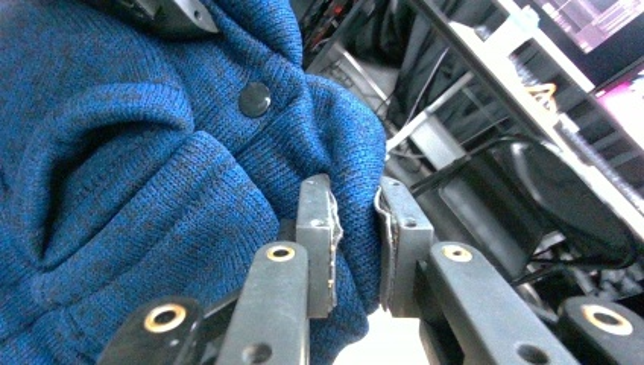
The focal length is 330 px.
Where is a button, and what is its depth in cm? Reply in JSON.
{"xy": [252, 98], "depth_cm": 11.2}
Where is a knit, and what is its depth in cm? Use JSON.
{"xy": [113, 152], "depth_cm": 11.0}
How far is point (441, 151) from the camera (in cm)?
161.2
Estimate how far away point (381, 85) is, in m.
2.264
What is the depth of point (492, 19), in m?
1.653
